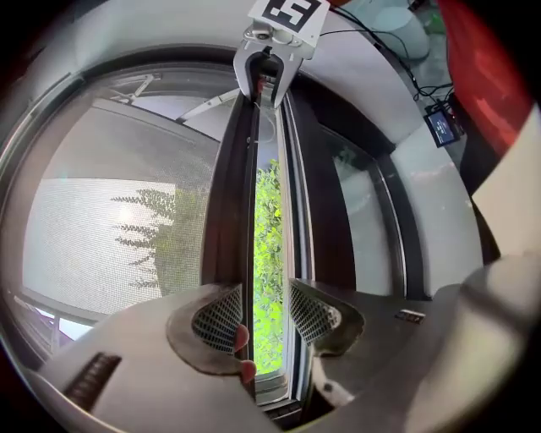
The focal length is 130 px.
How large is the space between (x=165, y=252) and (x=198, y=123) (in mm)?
477

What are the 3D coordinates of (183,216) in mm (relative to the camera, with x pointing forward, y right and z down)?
(371, -284, -4)

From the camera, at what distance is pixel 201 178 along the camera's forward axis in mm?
444

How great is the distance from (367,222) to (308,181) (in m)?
0.609

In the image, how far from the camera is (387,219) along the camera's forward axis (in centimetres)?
50.9

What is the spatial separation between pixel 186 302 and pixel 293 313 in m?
0.078

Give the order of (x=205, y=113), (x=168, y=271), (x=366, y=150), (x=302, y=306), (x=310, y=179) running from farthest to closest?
(x=366, y=150)
(x=205, y=113)
(x=168, y=271)
(x=310, y=179)
(x=302, y=306)

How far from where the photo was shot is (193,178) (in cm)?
42.0

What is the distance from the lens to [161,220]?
1.053 feet

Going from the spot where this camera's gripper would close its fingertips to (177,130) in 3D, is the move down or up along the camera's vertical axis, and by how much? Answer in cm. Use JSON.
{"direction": "up", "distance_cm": 38.7}

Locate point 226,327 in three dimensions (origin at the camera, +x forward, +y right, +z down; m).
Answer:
(0.069, -0.029, 0.076)

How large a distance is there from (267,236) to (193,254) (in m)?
0.315

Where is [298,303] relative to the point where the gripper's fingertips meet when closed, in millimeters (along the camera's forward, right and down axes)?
(-29, 13, 9)

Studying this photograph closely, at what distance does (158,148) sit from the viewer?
338 mm

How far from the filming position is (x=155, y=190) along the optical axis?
0.319 m

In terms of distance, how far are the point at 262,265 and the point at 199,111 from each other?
657 mm

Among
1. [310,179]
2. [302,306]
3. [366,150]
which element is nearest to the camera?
[302,306]

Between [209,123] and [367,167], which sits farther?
[367,167]

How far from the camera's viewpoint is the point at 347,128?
44.2 centimetres

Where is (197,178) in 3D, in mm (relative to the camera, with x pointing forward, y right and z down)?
(433, -273, -147)

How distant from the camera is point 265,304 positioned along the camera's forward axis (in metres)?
0.503

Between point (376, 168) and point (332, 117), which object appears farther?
point (376, 168)

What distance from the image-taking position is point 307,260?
4.81 inches

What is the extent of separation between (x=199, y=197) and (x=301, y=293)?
458mm

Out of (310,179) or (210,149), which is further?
(210,149)

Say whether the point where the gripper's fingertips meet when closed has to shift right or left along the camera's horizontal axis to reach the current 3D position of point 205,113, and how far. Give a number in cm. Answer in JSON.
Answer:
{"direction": "left", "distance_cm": 24.1}

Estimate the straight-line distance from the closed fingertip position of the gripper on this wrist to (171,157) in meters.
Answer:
0.521
